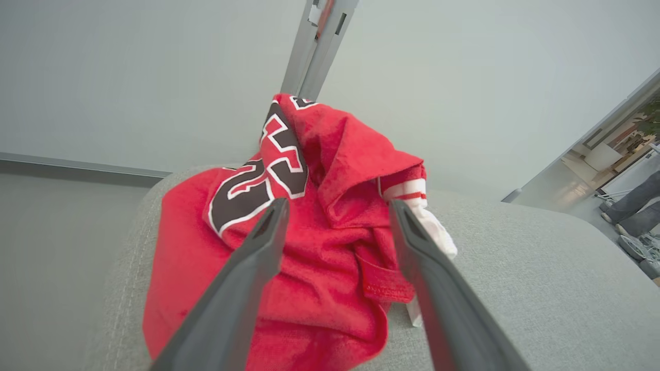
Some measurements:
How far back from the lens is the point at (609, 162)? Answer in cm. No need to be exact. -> 280 centimetres
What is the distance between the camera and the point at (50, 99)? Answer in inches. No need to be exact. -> 16 inches
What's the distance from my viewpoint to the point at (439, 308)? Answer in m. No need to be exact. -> 0.06 metres
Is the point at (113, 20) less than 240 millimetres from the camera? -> nope
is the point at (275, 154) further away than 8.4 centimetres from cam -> yep
